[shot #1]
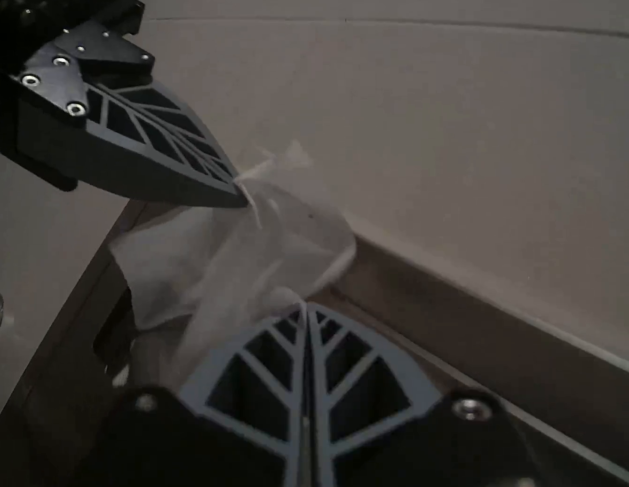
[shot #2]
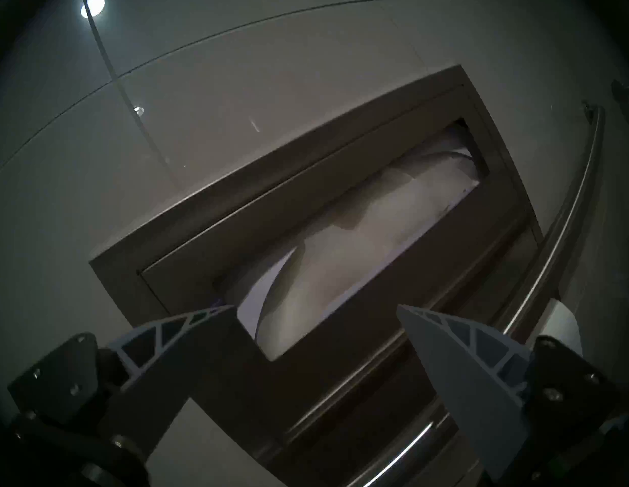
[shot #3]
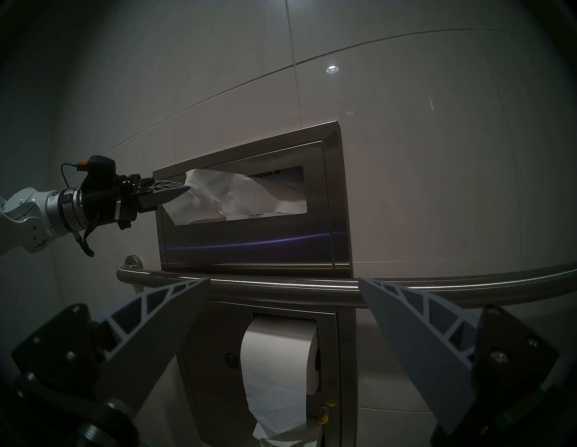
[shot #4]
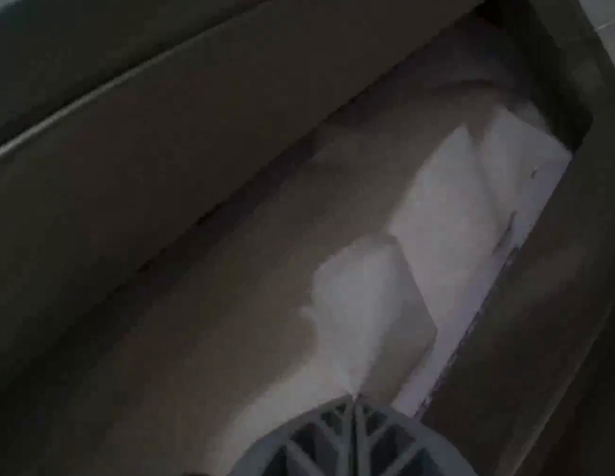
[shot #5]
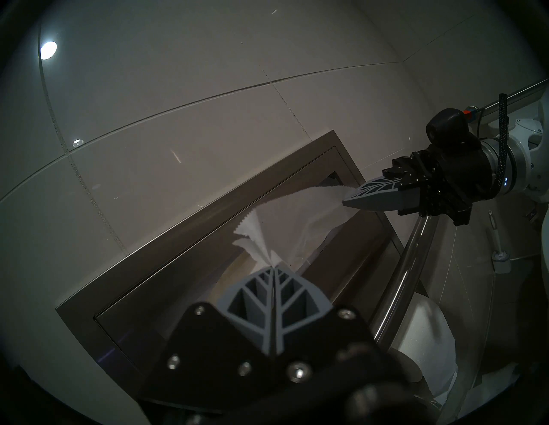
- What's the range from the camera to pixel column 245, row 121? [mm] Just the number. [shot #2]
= 191
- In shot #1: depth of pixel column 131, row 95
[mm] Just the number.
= 163
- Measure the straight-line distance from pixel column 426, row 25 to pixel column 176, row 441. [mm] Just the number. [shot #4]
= 151
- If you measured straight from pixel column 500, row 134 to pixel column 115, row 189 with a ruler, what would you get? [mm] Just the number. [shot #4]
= 150
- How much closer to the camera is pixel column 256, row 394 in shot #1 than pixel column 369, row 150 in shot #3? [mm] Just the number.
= 227
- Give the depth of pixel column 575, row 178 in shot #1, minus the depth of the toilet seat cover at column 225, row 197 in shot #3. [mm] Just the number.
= -252
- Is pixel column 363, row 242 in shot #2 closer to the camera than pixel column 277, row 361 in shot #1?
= no
